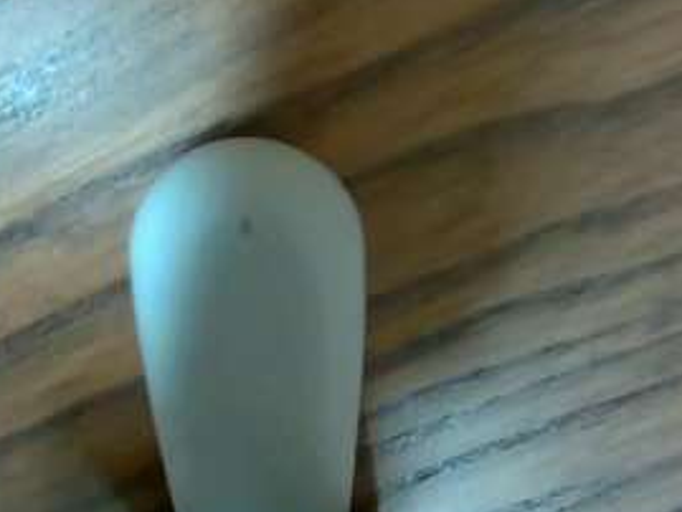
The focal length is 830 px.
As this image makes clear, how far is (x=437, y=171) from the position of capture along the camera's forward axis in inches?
3.18

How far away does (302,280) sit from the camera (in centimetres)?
7.6

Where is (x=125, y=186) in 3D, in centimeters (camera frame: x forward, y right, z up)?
(7.8, -2.1, 0.7)

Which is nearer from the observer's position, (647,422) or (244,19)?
(244,19)

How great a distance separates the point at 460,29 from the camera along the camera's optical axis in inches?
3.00

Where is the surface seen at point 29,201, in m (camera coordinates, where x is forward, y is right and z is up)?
(0.077, -0.030, 0.005)

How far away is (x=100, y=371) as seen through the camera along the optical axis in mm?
84

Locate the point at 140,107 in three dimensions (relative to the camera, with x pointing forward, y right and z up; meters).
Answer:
(0.075, -0.019, 0.014)

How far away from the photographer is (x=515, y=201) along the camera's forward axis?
0.083m

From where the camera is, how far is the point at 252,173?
74 millimetres

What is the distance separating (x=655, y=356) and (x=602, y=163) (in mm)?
23

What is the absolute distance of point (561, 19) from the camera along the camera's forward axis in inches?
3.03

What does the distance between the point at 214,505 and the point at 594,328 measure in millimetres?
43

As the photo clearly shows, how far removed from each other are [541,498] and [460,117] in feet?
0.149

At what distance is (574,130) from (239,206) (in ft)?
0.107

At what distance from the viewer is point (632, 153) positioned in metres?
0.082

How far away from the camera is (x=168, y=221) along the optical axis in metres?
0.075

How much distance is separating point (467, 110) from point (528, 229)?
1.4 cm
